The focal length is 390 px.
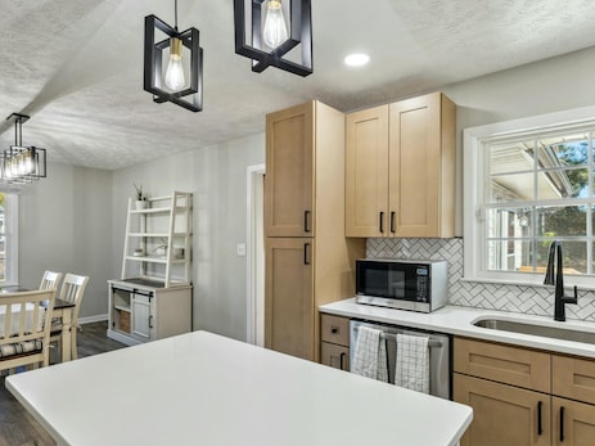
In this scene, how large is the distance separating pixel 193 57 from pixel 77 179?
17.0 ft

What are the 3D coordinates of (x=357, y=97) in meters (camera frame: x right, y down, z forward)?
(0.45, -0.95, 2.98)

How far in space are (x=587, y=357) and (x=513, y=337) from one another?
11.3 inches

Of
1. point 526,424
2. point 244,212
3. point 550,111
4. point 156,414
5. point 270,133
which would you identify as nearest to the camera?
point 156,414

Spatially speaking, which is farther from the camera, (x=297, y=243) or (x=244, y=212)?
(x=244, y=212)

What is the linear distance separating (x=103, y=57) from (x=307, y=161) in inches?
53.7

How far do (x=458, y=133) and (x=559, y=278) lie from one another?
1123 millimetres

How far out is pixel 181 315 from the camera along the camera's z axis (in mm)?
4518

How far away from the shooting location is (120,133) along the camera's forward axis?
155 inches

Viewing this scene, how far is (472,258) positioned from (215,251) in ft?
9.21

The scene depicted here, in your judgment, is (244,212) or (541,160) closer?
(541,160)

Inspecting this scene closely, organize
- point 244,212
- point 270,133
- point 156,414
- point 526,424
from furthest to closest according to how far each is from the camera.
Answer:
point 244,212 → point 270,133 → point 526,424 → point 156,414

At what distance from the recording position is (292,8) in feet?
3.02

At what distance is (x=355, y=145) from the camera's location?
9.21 feet

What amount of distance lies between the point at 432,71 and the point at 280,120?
103 cm

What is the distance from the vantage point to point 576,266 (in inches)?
89.9

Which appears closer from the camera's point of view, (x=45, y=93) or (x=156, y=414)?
(x=156, y=414)

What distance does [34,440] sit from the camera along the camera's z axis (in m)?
2.46

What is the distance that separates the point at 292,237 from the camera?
2.66 m

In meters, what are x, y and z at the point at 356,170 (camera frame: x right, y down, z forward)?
(0.42, -0.37, 2.80)

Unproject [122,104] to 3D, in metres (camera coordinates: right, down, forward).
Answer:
(-1.40, -0.94, 3.11)

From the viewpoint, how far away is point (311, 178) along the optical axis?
8.38 ft

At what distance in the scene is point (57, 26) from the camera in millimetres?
1965
